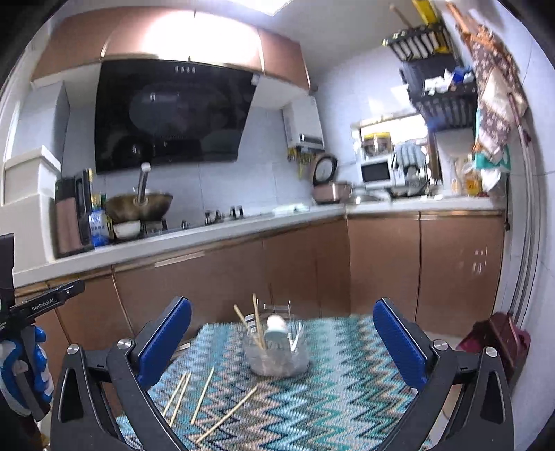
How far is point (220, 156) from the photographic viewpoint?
1.237 metres

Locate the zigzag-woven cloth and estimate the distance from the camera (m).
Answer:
(333, 392), 0.344 m

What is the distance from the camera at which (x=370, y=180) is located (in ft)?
5.153

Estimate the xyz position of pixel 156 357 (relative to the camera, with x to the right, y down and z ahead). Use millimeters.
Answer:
(-55, 53, 71)

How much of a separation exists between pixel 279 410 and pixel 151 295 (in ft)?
1.651

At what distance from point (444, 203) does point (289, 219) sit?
73.6 cm

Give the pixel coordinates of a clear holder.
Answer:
(276, 350)

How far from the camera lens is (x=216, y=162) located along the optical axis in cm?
128.7

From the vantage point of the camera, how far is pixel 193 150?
1091 mm

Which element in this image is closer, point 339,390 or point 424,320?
point 339,390

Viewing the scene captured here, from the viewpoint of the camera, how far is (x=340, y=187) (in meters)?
1.573

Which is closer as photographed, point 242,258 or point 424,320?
point 242,258

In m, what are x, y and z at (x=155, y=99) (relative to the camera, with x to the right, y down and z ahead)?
(-0.582, -0.626, 0.699)

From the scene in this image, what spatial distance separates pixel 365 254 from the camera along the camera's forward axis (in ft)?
3.817

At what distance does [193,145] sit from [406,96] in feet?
5.187

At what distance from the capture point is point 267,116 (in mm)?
1532

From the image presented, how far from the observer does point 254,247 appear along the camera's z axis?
823 millimetres

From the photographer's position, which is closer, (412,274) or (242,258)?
(242,258)

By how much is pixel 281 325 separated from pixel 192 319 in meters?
0.397
